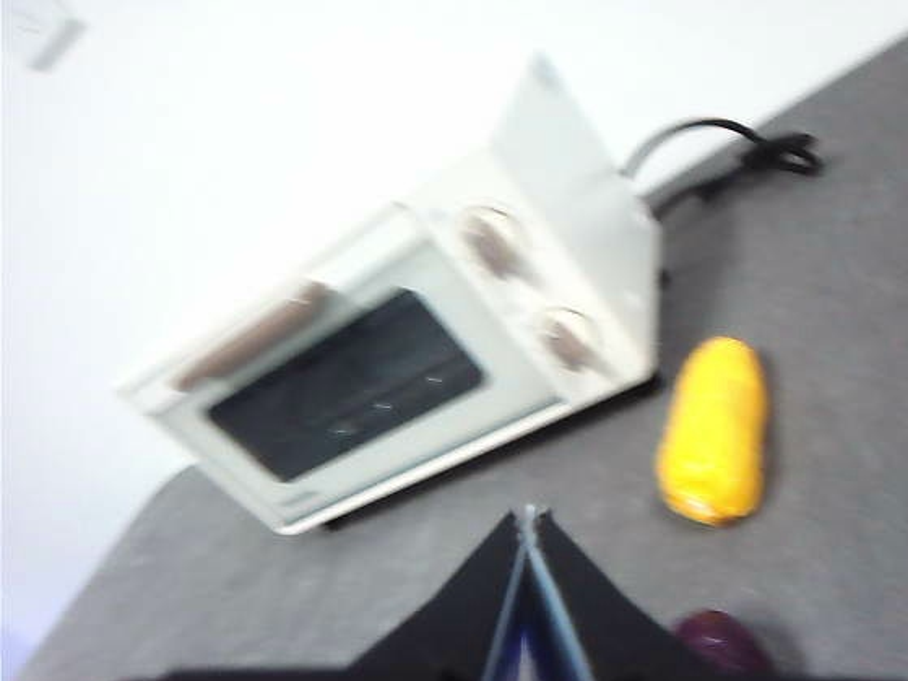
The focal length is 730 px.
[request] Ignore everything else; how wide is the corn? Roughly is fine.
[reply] 51 mm
